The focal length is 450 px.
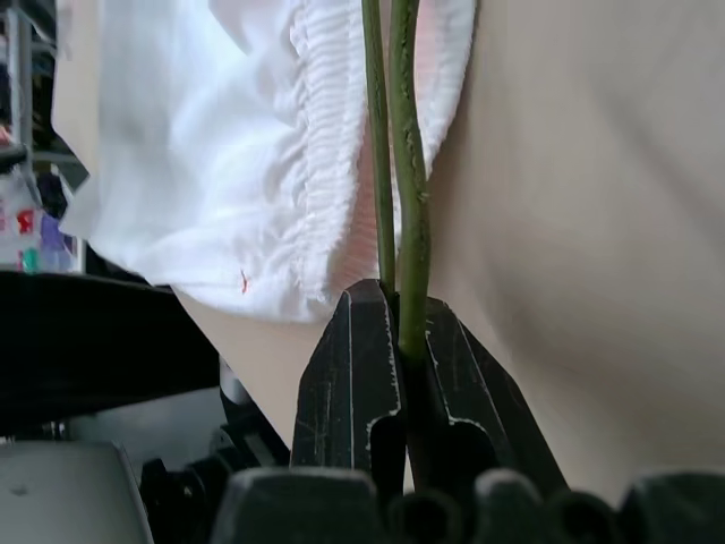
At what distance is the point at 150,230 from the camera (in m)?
0.295

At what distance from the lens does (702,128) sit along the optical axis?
0.088 metres

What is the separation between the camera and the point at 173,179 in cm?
27.1

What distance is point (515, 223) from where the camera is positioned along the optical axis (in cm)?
11.6

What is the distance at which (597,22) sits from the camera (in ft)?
0.330

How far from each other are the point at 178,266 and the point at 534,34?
218mm

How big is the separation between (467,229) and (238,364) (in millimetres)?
157

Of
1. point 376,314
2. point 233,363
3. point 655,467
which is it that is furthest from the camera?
point 233,363

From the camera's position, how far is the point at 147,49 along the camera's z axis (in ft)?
0.939

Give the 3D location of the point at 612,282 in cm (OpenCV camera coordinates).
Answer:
(5.9, 0.3, 10.2)

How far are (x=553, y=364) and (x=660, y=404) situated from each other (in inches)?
0.94

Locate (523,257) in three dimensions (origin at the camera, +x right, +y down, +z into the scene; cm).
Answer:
(4.3, -0.3, 11.6)

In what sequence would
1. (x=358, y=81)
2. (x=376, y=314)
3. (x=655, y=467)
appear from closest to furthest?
(x=376, y=314) → (x=655, y=467) → (x=358, y=81)

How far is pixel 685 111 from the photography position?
90 mm

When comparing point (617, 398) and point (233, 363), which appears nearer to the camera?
point (617, 398)

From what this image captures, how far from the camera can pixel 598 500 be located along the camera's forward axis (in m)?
0.050

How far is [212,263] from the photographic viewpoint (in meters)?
0.231

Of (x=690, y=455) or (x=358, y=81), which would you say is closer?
(x=690, y=455)

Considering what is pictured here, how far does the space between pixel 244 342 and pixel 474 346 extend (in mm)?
178

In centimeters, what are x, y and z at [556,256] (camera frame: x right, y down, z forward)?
(5.0, -0.3, 11.0)

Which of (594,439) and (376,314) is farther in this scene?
(594,439)

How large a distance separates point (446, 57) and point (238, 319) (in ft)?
0.533
